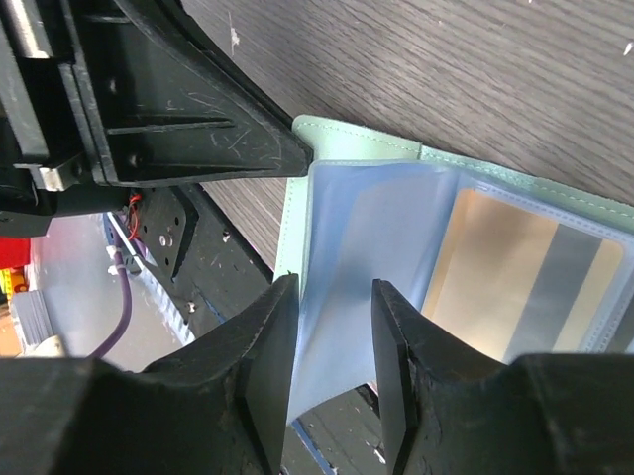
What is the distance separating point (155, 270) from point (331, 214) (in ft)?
0.88

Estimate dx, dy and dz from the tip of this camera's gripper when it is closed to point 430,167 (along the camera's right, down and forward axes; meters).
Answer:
(0.037, -0.044, 0.009)

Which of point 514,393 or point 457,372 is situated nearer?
point 514,393

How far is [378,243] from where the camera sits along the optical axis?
15.4 cm

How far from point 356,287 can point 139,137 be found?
109mm

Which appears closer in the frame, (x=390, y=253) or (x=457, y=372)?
(x=457, y=372)

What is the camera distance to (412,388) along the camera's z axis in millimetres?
67

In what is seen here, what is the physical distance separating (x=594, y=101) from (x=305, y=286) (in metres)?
0.11

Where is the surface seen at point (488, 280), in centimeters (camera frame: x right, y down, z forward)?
(6.4, 1.6, 15.7)

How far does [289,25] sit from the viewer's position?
0.700 ft

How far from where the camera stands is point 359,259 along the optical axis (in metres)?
0.15

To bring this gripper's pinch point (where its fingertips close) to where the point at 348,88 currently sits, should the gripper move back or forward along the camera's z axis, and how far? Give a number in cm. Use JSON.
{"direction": "forward", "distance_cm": 4.3}

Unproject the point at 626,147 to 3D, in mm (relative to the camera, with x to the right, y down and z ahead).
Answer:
(91, -26, 120)

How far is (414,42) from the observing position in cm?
16.5

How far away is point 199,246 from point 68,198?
0.10 meters

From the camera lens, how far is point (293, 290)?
0.14m

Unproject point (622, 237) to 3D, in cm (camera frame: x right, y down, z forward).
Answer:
(9.2, 0.0, 12.3)

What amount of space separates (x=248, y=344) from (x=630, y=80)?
12.7 cm

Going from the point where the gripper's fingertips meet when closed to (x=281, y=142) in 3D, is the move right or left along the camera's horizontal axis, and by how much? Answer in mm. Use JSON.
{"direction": "left", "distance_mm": 20}

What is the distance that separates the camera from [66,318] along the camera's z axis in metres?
0.60

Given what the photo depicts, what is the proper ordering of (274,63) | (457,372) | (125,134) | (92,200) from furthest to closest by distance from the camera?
(92,200) → (274,63) → (125,134) → (457,372)

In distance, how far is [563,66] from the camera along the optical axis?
0.13 m

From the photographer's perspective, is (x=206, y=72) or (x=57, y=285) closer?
(x=206, y=72)

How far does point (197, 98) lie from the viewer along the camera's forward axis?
0.562ft

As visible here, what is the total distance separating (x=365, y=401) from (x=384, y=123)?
5.38 inches

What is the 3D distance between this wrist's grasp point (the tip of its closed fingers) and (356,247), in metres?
0.02

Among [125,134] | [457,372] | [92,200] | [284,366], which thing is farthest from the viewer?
[92,200]
